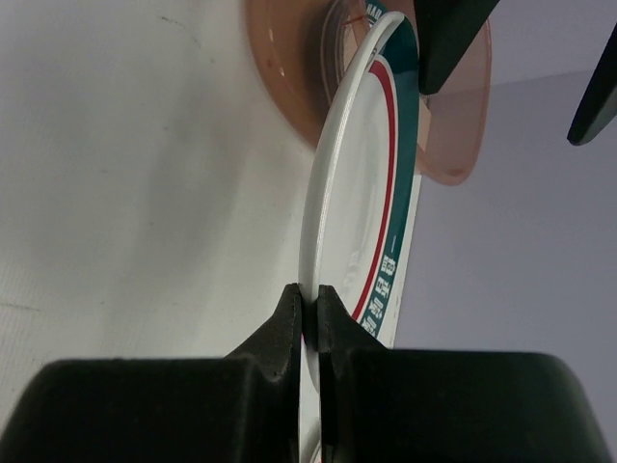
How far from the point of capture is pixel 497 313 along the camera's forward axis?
0.640 metres

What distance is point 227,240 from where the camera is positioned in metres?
0.395

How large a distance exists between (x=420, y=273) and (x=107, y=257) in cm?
57.8

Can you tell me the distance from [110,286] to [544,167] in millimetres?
695

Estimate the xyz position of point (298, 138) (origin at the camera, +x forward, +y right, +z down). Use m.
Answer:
(0.476, -0.019, -0.120)

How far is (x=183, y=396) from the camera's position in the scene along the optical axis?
32 millimetres

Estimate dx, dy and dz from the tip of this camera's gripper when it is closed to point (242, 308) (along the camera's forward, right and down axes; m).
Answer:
(0.269, -0.076, 0.058)

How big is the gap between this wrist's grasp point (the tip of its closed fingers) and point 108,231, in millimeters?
223

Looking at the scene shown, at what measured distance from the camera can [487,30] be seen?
23.32 inches

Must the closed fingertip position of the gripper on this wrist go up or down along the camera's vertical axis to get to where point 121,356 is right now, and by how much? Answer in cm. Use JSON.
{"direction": "down", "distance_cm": 7.8}

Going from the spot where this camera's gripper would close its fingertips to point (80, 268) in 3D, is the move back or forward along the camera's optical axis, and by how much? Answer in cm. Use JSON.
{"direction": "forward", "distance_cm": 13.7}

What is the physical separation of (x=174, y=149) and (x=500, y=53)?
0.629 meters

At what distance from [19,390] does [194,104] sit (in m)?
0.263

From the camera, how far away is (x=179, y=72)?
33.8 cm

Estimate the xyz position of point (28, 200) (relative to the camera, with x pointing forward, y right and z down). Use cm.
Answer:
(25.8, -19.6, -2.3)

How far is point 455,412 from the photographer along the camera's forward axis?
0.031 metres

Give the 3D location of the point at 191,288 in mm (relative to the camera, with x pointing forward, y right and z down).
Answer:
(364, -117, 52)

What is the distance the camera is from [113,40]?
29.7cm

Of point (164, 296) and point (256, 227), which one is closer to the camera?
point (164, 296)

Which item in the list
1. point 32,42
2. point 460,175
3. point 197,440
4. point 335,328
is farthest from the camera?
point 460,175

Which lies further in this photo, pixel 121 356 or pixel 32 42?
pixel 121 356

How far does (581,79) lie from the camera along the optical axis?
66.7cm

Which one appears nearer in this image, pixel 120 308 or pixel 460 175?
pixel 120 308

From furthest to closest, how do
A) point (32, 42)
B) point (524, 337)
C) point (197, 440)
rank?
point (524, 337)
point (32, 42)
point (197, 440)

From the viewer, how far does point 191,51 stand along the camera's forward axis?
34.9 centimetres

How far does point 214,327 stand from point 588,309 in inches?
21.66
